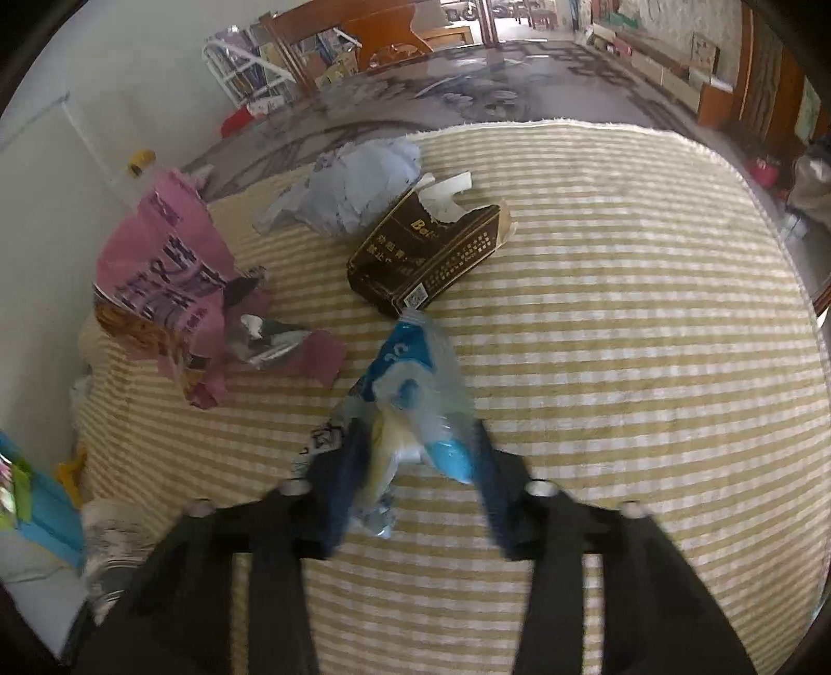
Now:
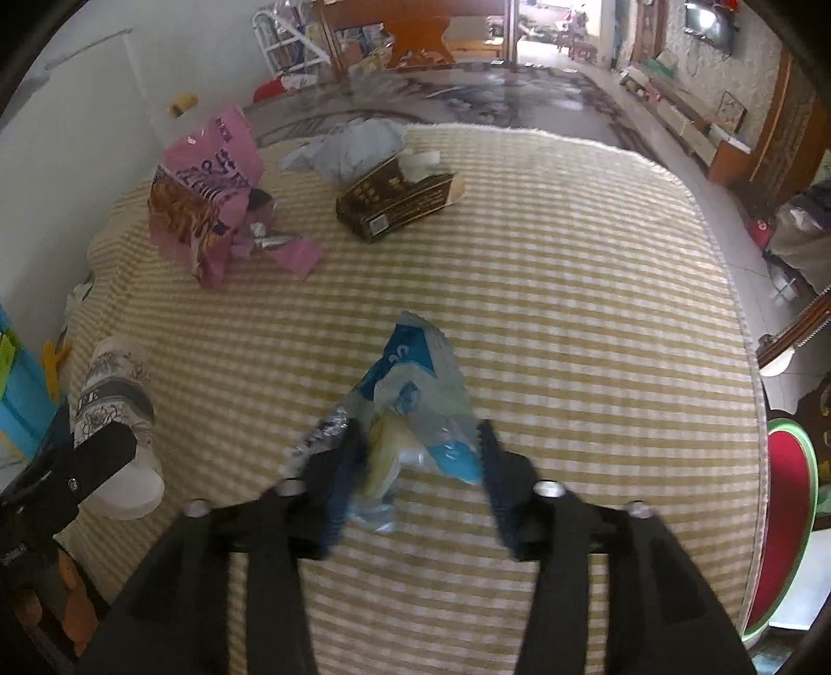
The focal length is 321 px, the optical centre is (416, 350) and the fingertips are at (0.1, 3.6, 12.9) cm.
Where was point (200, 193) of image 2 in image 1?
[155, 321]
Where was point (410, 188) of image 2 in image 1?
[444, 236]
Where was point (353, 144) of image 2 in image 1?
[350, 180]
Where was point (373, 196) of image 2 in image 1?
[394, 251]
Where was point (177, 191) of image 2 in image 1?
[127, 315]
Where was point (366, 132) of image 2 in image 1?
[365, 162]
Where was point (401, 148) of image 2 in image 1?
[417, 176]
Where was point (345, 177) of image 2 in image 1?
[350, 228]
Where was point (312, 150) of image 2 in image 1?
[296, 199]
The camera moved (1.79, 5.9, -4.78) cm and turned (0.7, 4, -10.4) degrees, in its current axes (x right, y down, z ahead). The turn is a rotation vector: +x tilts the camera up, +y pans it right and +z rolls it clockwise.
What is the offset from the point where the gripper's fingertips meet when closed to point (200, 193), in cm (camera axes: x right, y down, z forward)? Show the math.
Same point in image 1: (155, 321)
Lens distortion: too large to triangulate
Depth: about 13.5 cm
Right of the camera: about -12.3 cm
Down from the camera: about -8.9 cm
From the fingertips = (right, down, depth) - fingertips = (-12.3, -8.9, 13.5) - (0.1, 3.6, 12.9) = (-12.4, -12.5, 0.6) cm
If I closed now, would that point be between the fingertips? no
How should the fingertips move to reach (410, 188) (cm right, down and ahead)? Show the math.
Same point in image 1: (444, 236)
Lens distortion: too large to triangulate
Depth: about 20.2 cm
Right of the camera: about -0.4 cm
Down from the camera: about -11.2 cm
From the fingertips = (right, down, depth) - fingertips = (-0.4, -11.2, 20.2) - (0.1, 3.6, 12.9) = (-0.5, -14.8, 7.3) cm
If I closed now, would that point be between the fingertips? no
